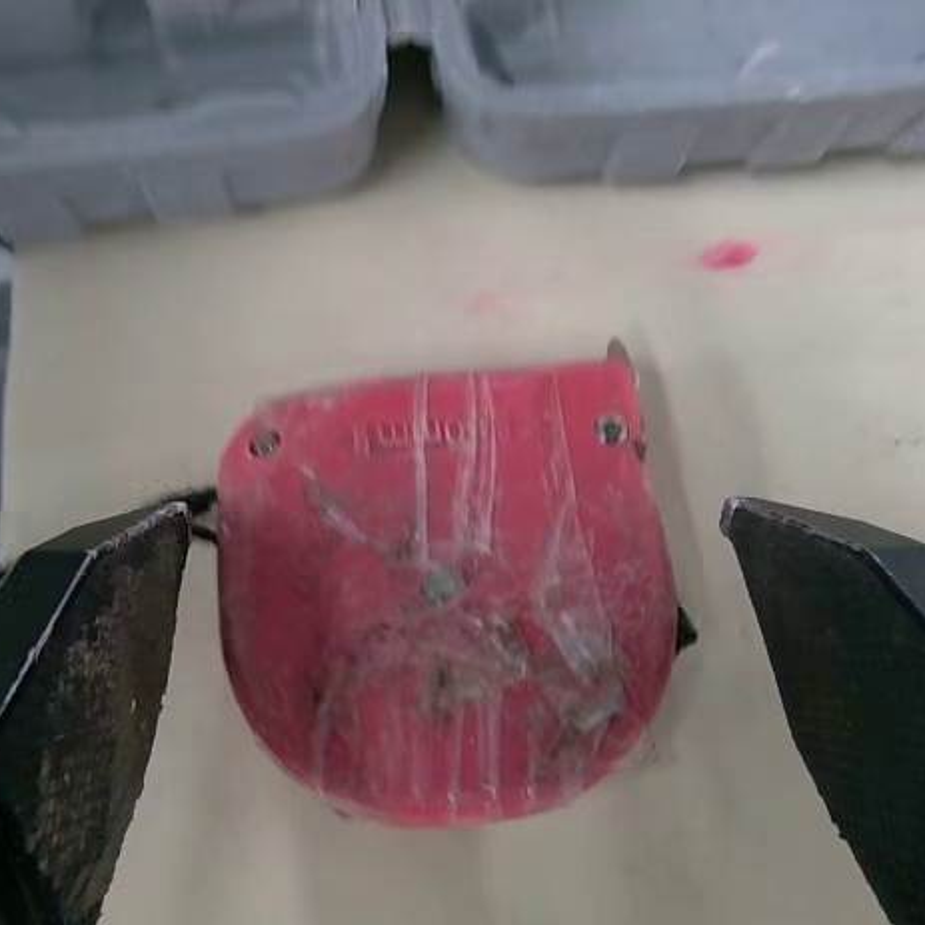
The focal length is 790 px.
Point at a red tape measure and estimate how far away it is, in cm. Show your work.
Position in the image: (446, 638)
Edge pixels: (421, 376), (471, 823)
Apparent size = sqrt((471 - 421)**2 + (823 - 376)**2) = 450 px
True size ~ 5.6 cm
Distance from the camera = focal length * true size / apparent size = 790 * 5.6 / 450 = 9.8 cm
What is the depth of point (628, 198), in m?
0.14
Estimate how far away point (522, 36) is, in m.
0.14
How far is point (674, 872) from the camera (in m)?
0.10
